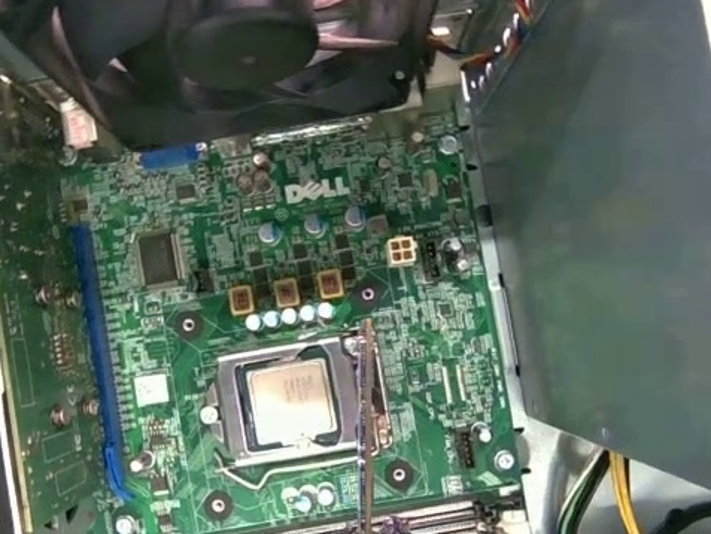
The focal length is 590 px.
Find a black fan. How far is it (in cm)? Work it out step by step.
Position in the image: (179, 51)
Opposite edges: (27, 52), (425, 52)
Apparent span = 425 − 27 = 398 px
Actual span ≈ 10.3 cm
Depth = focal length × actual span ÷ apparent span = 590 × 10.3 ÷ 398 = 15.3 cm
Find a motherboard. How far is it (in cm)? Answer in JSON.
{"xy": [173, 349], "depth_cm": 24.5}
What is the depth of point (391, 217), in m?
0.25
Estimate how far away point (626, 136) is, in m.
0.14
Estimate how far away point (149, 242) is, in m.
0.24
